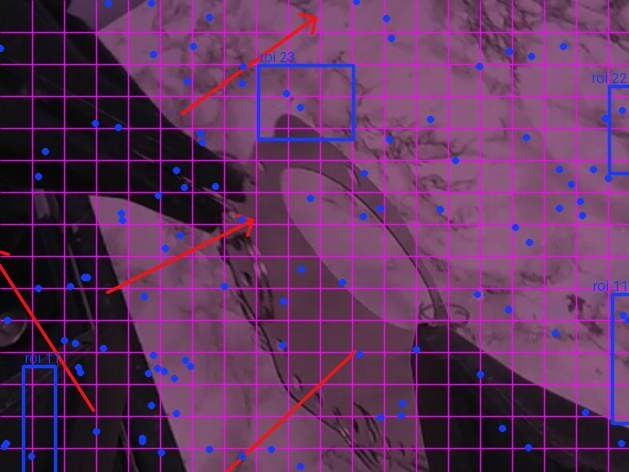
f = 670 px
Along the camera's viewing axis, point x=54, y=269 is forty-six centimetres out.
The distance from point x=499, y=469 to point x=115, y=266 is thirty-nine centimetres.
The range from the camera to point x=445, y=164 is forty centimetres.
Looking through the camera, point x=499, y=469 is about nine centimetres away.
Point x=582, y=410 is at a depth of nine centimetres.
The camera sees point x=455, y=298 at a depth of thirty-four centimetres.
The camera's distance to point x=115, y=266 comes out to forty-five centimetres.
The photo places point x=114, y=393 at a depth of fourteen centimetres.
